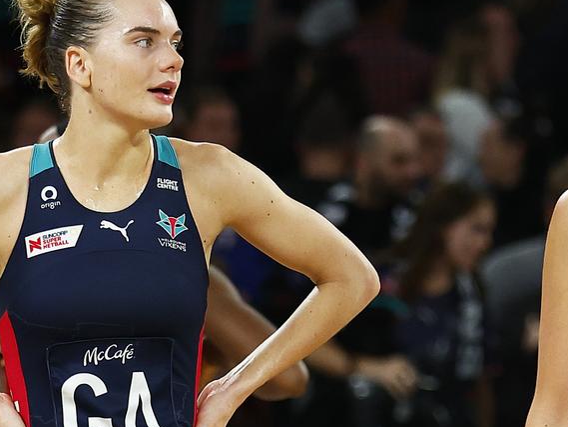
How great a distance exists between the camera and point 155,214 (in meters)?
8.25

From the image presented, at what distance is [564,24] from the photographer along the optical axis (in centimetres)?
1981

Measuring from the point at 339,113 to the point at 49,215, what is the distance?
29.7ft

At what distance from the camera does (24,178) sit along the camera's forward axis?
27.1ft

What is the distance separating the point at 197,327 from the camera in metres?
8.22

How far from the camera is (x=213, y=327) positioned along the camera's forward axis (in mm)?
9316

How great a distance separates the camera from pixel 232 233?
1586 cm

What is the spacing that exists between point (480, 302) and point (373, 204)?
1076 millimetres

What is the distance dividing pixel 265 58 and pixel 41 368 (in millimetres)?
12071

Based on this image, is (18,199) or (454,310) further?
(454,310)

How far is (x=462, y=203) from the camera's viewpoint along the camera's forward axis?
50.1 ft

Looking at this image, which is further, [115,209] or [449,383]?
[449,383]

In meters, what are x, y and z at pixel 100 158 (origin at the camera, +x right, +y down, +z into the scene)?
(-0.39, -0.12, 8.33)

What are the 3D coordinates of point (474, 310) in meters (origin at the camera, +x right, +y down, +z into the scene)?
(0.73, 0.37, 15.23)

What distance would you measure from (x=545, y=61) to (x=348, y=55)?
142 cm

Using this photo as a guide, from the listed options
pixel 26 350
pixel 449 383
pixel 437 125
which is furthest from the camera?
pixel 437 125

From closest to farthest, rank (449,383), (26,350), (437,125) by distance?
(26,350), (449,383), (437,125)

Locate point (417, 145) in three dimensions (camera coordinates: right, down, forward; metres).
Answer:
(0.60, -0.30, 17.65)

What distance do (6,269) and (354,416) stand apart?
22.4 feet

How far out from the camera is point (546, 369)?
814cm

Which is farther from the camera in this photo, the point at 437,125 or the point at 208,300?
the point at 437,125

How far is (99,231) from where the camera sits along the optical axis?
816 cm

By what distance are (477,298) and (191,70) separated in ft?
20.7
